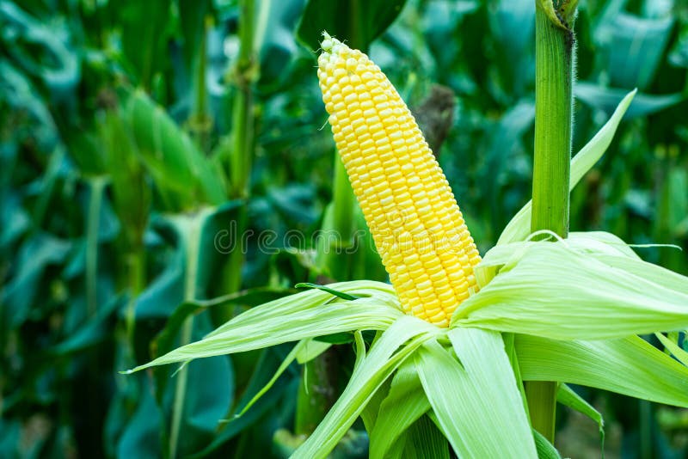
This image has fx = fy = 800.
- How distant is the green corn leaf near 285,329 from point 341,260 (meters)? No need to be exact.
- Close to 0.19m.
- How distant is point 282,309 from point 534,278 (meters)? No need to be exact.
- Close to 0.16m.
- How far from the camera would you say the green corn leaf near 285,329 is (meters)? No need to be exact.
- Somewhere near 0.47m.
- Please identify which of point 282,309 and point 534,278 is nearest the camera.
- Point 534,278 sits closer.
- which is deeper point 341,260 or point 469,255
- My answer is point 341,260.
